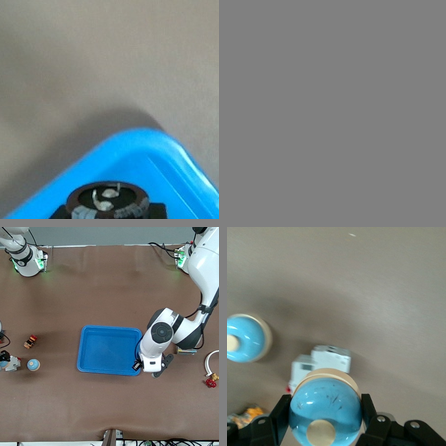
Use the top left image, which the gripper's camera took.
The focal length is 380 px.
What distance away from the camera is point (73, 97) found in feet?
0.860

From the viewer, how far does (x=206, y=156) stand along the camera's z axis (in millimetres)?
273

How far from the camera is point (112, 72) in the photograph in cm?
26.0

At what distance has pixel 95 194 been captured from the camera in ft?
0.465

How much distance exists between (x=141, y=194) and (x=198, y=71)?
14.3cm

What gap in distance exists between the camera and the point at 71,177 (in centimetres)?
23.9

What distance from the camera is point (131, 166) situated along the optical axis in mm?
269

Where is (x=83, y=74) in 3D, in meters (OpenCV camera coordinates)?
(-0.017, -0.024, 0.259)

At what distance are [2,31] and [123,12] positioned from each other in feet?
0.265

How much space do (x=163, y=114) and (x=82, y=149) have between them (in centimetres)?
6.2

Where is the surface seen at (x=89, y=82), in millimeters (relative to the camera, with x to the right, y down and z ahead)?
(-13, -18, 261)

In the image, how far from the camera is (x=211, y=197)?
24.6 cm

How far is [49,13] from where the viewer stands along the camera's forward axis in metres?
0.251

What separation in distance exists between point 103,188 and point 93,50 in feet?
0.428

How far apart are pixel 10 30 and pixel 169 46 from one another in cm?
10.7

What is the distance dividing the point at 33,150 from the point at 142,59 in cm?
9.8

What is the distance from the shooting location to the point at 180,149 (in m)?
0.241

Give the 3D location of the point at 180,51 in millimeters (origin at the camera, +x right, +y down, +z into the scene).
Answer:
(49, -40, 258)
